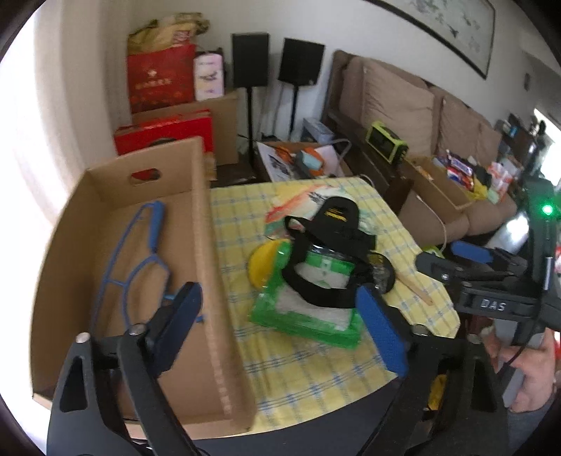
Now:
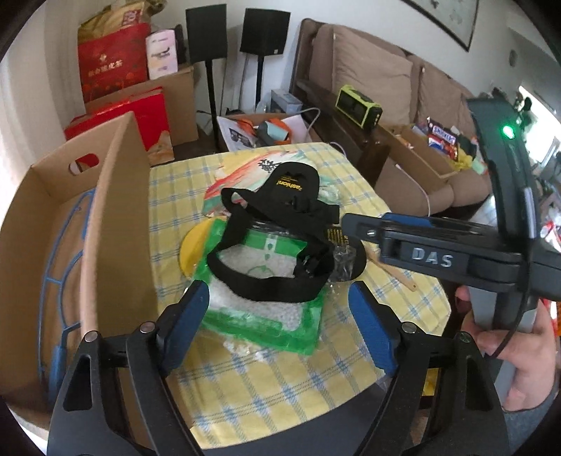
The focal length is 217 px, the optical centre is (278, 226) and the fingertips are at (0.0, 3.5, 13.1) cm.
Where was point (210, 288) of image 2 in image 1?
[280, 296]
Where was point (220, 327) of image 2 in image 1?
[287, 327]
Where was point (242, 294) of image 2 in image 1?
[310, 301]
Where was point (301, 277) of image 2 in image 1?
[352, 289]
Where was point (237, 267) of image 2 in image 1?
[309, 279]
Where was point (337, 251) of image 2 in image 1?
[374, 271]
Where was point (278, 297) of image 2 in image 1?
[335, 304]
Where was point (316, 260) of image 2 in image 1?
[363, 277]
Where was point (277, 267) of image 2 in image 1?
[332, 281]
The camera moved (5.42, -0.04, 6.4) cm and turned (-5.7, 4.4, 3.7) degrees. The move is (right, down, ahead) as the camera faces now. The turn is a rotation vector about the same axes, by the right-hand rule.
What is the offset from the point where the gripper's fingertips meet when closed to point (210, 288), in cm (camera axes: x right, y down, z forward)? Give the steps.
Match in image 1: (280, 296)
Lens distortion: too large to triangulate
Depth by eye ≈ 20.1 cm
Right of the camera ≈ -6.7 cm
Down from the camera ≈ 6.2 cm
Offset = (right, down, depth) − fingertips = (-6.7, 6.2, 20.1) − (0.0, 3.5, 13.1) = (-6.7, 2.7, 7.0) cm
Would closing now pinch that exact spot? no
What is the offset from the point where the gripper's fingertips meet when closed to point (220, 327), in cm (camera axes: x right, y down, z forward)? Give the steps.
Match in image 1: (287, 327)
Lens distortion: too large to triangulate
Depth by eye ≈ 18.5 cm
Right of the camera ≈ -5.5 cm
Down from the camera ≈ 9.7 cm
Offset = (right, down, depth) − fingertips = (-5.5, 9.7, 18.5) − (0.0, 3.5, 13.1) = (-5.5, 6.2, 5.4) cm
Would closing now pinch that exact spot? no
